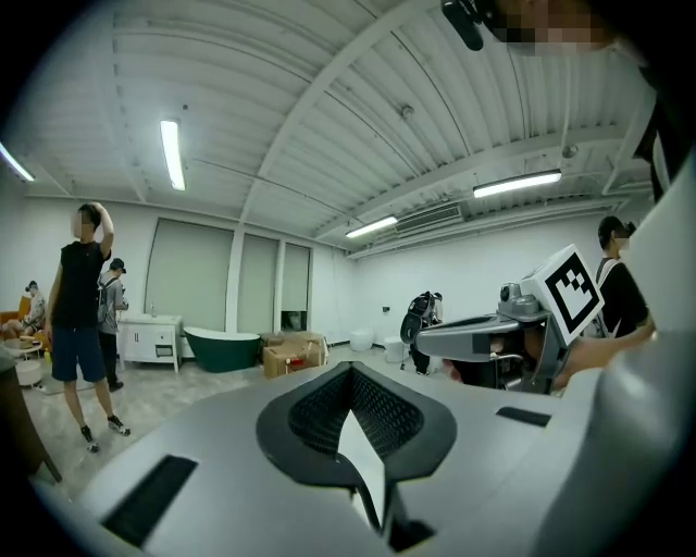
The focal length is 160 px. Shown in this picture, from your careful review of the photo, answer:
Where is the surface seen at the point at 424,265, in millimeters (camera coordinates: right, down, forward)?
(1686, -274, 3412)

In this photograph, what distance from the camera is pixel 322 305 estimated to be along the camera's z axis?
408.2cm

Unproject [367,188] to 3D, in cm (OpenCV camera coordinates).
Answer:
(28.8, -137.6, 231.6)

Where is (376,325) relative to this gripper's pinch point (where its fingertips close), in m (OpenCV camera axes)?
(0.749, 1.204, 4.089)

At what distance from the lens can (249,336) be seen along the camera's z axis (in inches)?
100.66

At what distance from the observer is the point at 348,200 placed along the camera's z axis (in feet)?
8.68

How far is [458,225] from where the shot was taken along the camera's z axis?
2.54 m

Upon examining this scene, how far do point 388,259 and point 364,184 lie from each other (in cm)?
226.3

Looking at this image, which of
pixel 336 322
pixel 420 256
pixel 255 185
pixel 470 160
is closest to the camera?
pixel 470 160

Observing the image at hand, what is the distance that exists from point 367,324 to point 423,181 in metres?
3.67

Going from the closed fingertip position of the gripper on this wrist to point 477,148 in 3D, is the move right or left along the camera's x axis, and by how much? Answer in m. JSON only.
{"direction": "right", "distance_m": 1.484}

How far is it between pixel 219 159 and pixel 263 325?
3.09 metres

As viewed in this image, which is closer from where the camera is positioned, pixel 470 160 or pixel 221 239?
pixel 470 160

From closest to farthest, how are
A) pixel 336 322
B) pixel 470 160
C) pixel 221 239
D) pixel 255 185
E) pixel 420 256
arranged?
pixel 470 160, pixel 255 185, pixel 221 239, pixel 420 256, pixel 336 322

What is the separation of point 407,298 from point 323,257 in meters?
2.34

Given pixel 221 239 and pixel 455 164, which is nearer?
pixel 455 164

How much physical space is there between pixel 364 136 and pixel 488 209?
2669 millimetres

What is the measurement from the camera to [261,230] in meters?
3.26

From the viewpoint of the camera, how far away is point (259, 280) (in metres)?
3.24

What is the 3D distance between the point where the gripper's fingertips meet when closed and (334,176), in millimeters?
2452

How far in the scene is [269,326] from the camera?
10.878 feet

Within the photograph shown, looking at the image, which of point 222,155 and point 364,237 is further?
point 364,237

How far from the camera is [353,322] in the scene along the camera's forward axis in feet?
15.28

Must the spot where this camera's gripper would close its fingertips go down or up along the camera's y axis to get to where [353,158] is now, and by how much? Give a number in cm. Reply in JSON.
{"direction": "up", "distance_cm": 151.3}

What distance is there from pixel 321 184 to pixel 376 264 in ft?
8.79

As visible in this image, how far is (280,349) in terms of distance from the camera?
223.1 cm

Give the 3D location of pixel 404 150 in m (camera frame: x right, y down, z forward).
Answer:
(0.640, -1.467, 1.546)
